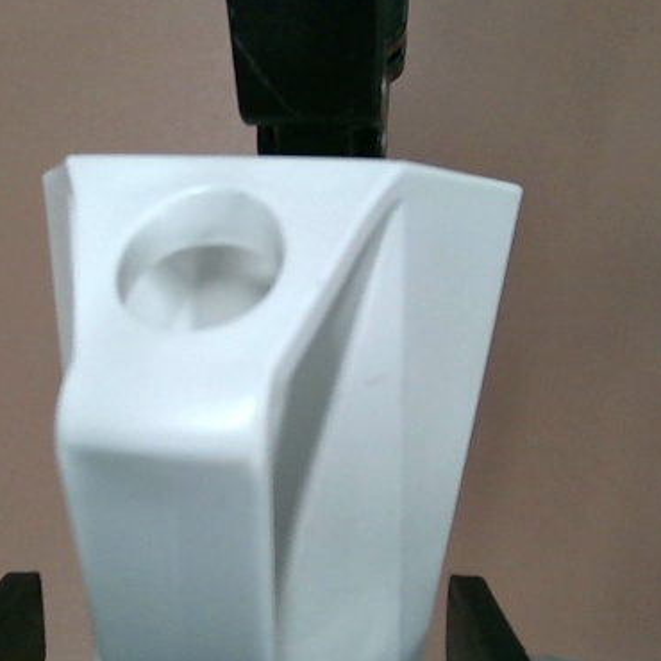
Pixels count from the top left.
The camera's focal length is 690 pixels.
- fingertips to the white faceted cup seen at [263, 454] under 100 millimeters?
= yes
